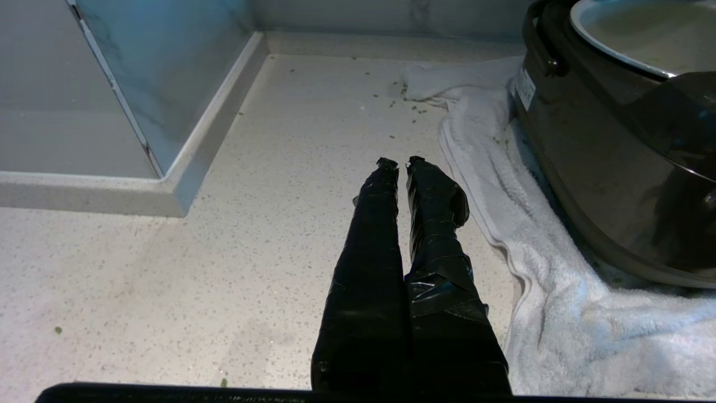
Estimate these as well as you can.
(1) Find the distance between the spot at pixel (370, 109) and the camera. Tell me briefly.
Solution: Around 557mm.
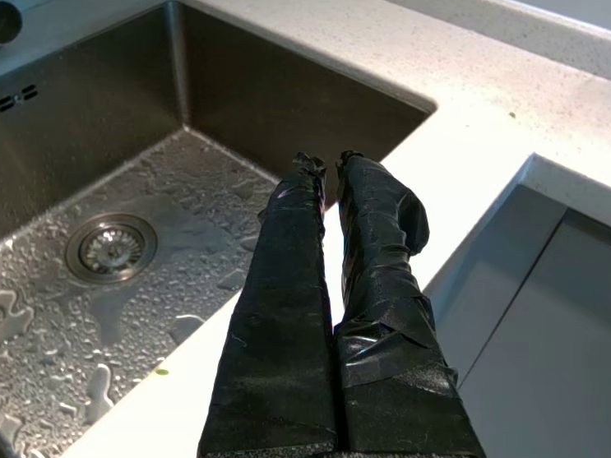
(2) Find the distance between the spot at pixel (127, 427) and the camera. Tell me briefly.
Solution: Around 299mm.
